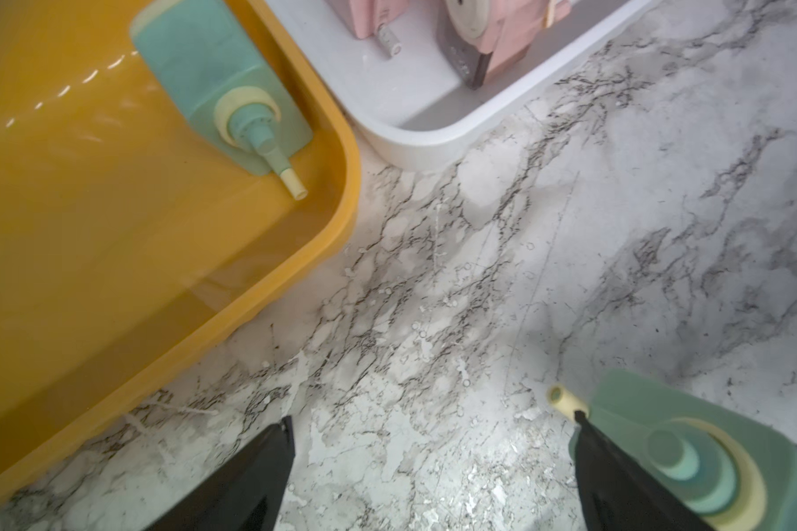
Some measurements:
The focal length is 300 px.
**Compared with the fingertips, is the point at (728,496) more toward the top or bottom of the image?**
bottom

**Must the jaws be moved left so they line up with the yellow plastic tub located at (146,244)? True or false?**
true

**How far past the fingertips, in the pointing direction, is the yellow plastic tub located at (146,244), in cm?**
13.6 cm

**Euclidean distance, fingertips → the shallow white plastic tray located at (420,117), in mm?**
216 mm

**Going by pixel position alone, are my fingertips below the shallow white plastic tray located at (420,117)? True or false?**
true

